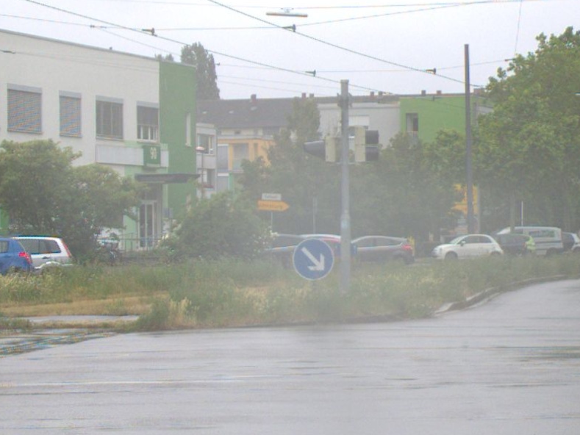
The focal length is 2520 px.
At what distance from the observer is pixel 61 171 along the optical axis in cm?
7706

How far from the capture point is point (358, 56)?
36.1 meters

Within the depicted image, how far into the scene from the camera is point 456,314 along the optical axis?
38.3 m

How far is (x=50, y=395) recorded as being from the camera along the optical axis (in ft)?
68.2

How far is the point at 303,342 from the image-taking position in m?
29.1

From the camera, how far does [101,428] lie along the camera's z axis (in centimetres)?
1817

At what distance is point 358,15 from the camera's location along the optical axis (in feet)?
118
